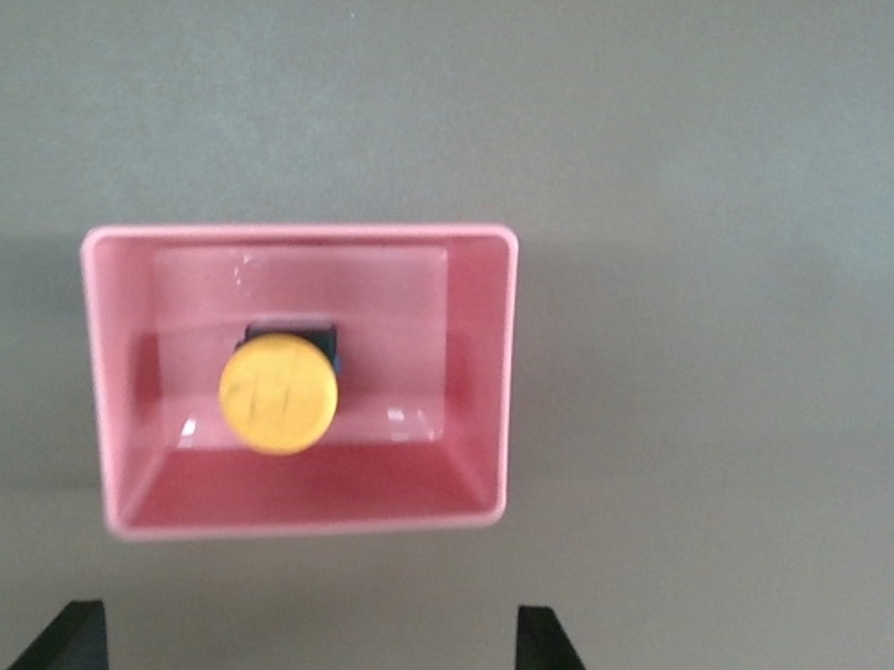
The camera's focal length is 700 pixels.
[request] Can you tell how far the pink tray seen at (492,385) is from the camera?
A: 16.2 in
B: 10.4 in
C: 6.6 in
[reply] B
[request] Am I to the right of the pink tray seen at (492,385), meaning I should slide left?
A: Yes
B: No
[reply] B
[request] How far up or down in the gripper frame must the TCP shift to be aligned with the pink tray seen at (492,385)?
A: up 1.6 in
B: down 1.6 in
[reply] A
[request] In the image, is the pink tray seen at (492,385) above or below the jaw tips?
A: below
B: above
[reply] B
